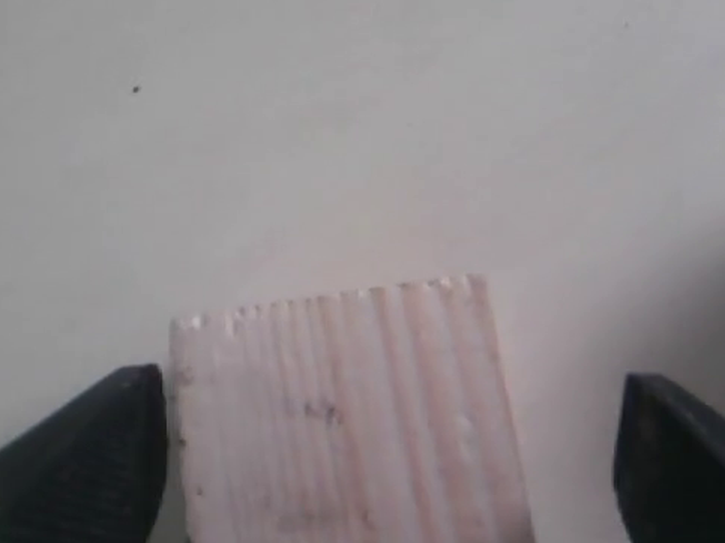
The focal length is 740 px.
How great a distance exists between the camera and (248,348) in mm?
112

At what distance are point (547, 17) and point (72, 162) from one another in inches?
4.45

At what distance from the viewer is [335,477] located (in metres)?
0.109

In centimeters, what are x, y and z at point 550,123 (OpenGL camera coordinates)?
(4.3, 3.4, -16.5)

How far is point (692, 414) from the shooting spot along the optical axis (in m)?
0.100

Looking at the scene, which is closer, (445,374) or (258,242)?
(445,374)

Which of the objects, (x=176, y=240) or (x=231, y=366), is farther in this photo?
(x=176, y=240)

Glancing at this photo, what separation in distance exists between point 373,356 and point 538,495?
6.5 cm

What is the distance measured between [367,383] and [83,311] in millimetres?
80

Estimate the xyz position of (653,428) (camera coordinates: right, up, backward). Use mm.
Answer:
(41, -22, -106)

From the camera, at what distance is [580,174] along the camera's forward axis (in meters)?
0.164

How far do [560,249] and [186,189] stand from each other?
8.4cm

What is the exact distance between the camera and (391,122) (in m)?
0.166

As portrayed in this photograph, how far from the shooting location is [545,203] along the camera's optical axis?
16.3cm

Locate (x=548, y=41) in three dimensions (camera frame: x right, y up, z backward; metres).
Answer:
(0.043, 0.054, -0.168)

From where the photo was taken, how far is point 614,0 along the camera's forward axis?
16.9 cm

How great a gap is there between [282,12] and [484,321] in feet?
0.316

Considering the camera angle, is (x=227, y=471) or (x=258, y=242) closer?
(x=227, y=471)

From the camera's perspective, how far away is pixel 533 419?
157 millimetres

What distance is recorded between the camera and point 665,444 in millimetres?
102

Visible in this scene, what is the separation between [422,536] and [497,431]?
1.8 cm
